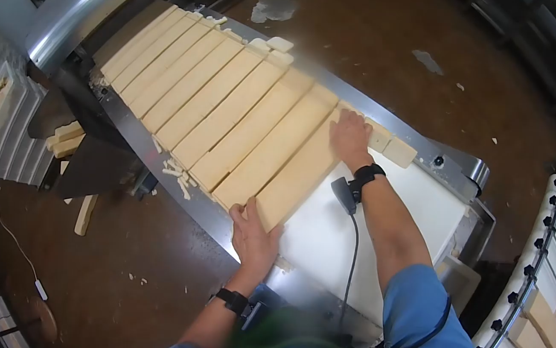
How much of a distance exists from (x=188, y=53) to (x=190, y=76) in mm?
92

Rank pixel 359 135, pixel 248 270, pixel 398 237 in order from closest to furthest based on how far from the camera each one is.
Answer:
pixel 398 237 → pixel 248 270 → pixel 359 135

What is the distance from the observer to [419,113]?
168.4 cm

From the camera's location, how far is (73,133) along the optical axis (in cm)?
121.3

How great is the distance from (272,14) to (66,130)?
1.84 metres

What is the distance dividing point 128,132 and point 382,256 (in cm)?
78.0

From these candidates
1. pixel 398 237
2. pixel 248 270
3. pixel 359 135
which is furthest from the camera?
pixel 359 135

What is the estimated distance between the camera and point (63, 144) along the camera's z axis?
1162 millimetres

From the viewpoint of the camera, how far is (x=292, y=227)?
603 millimetres

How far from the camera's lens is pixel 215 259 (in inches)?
61.24

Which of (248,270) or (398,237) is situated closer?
(398,237)

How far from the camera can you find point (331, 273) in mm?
542

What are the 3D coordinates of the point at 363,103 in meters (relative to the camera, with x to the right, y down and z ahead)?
(0.225, -0.188, 0.652)

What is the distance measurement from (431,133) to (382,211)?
161.5 centimetres

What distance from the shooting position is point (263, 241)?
508 millimetres

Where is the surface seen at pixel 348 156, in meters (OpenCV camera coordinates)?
(0.139, -0.035, 0.510)

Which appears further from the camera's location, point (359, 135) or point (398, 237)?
point (359, 135)

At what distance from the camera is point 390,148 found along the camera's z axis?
1.991 feet

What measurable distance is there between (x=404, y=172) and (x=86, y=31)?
41.05 inches

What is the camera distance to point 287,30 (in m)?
1.85

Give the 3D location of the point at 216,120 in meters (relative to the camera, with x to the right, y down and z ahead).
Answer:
(-0.157, -0.132, 0.638)

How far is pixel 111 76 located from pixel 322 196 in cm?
79.8

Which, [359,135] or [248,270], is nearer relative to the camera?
[248,270]
